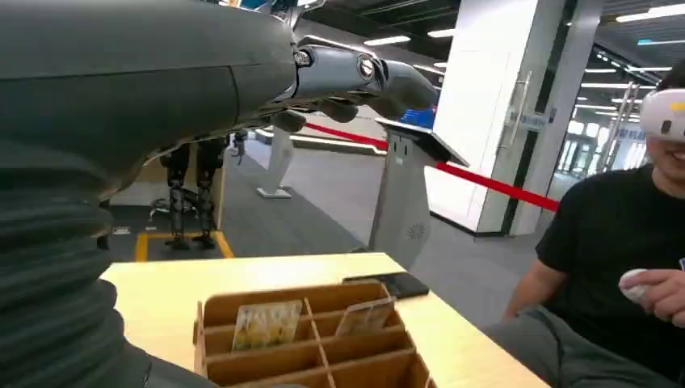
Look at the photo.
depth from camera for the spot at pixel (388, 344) 0.361 meters
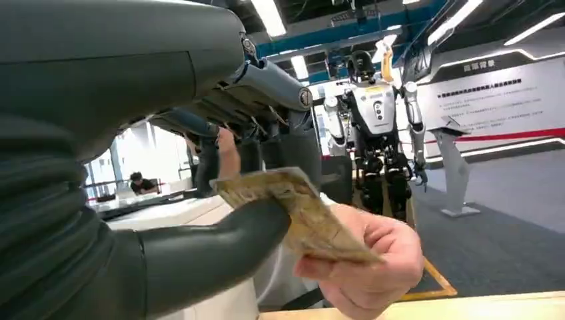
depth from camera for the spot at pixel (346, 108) 1.918 meters
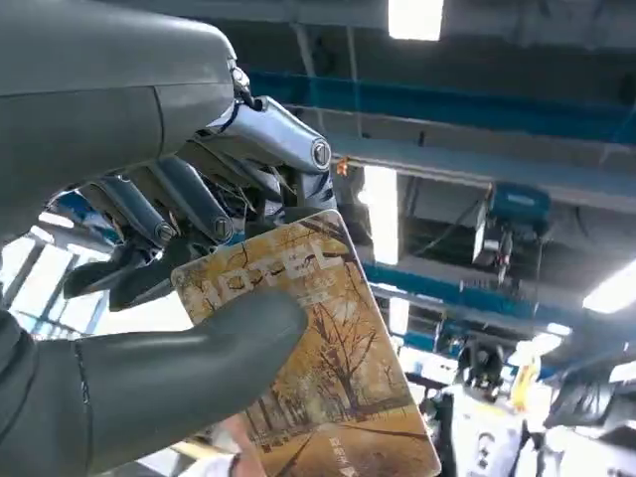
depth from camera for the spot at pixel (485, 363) 1.719 meters
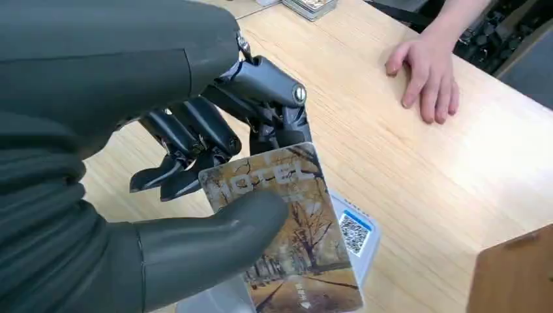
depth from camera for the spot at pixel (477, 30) 1.684 meters
